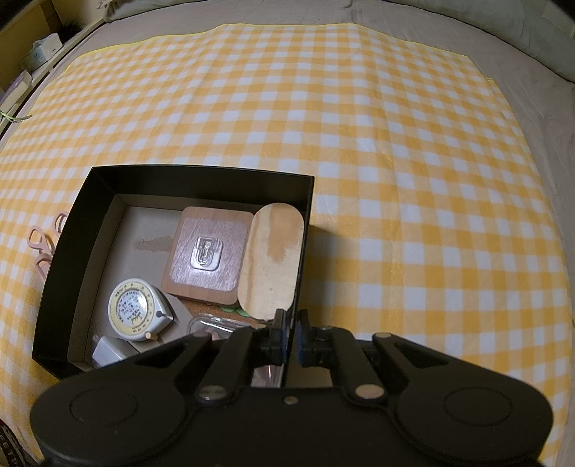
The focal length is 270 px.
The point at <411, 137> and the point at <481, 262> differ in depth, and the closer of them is the point at <481, 262>.
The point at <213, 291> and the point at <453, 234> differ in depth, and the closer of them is the point at <213, 291>.
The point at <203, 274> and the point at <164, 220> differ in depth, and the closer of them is the point at <203, 274>.
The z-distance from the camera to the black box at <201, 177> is 19 cm.
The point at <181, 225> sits 21 cm from the camera.
